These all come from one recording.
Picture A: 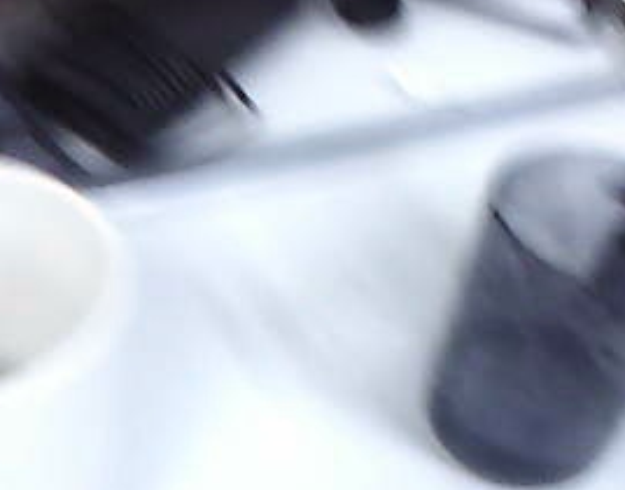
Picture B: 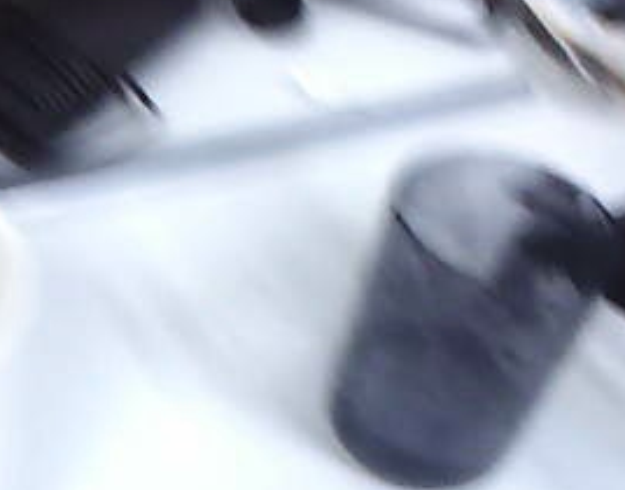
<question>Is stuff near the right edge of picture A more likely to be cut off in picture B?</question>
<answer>no</answer>
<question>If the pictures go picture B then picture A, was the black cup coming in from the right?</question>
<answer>no</answer>
